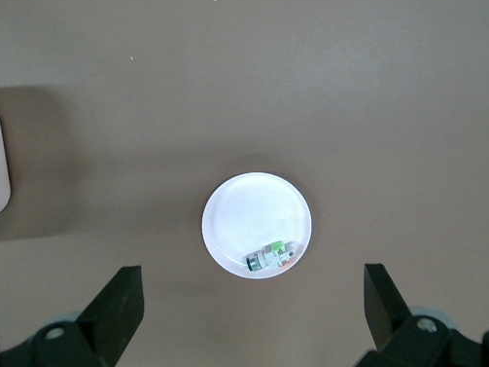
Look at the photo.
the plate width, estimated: 18.5 cm.
